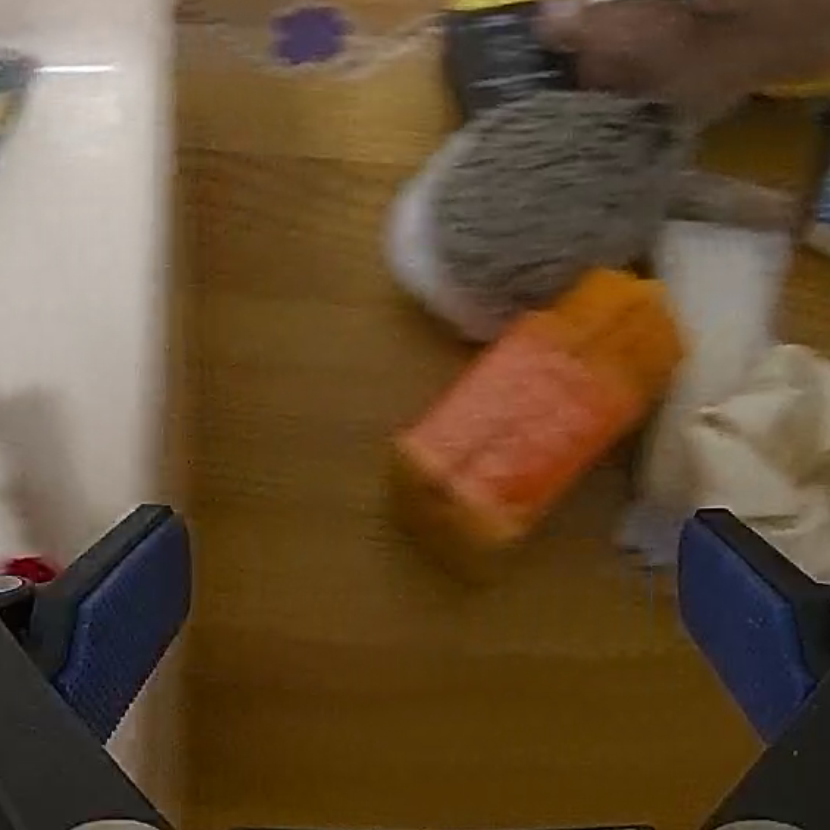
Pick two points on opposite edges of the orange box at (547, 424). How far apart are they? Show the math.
Real span ≈ 3.8 cm
Opposite edges: (479, 353), (592, 471)
Span in the image = √((592 - 479)² + (471 - 353)²) = 163 px
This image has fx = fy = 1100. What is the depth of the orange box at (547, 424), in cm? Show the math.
Distance from the camera = focal length · real span / span in the image = 1100 · 3.8 / 163 = 25.6 cm
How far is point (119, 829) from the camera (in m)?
0.062
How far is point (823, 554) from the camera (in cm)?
25.6
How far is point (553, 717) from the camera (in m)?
0.268
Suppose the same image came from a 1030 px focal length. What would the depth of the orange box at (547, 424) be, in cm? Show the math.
Distance from the camera = focal length · real span / span in the image = 1030 · 3.8 / 163 = 24.0 cm
